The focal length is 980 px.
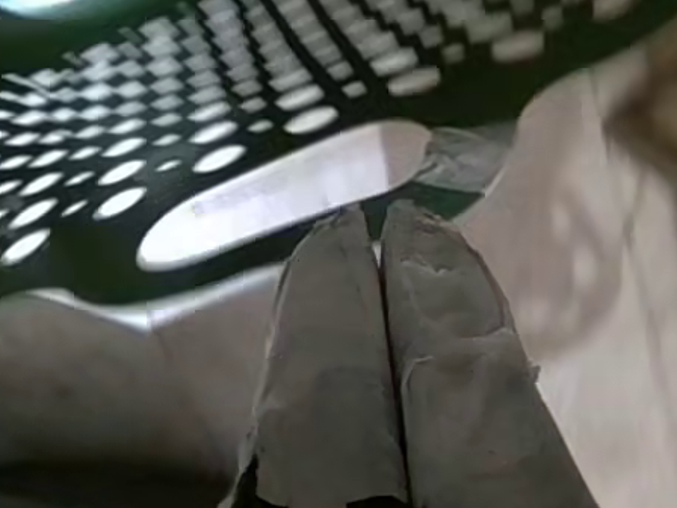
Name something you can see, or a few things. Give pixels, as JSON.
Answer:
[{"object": "basket", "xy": [231, 109]}]

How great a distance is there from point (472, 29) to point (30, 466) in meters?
0.456

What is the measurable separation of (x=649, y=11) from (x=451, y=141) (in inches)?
3.47

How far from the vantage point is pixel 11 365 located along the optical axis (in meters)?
0.639

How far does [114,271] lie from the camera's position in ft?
1.026

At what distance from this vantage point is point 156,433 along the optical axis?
2.213 feet

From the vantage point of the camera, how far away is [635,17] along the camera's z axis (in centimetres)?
33.9

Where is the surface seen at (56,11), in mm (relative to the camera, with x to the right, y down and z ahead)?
(-174, -148, 589)

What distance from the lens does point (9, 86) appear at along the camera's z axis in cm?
54.0

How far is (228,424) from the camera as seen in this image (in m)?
0.682

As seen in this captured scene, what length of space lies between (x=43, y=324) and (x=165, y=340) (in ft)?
0.266

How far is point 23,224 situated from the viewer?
36.8 centimetres

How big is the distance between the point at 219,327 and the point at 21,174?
10.04 inches

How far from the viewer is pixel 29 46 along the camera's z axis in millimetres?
575

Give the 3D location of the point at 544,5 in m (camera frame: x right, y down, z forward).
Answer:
(0.078, -0.096, 0.382)
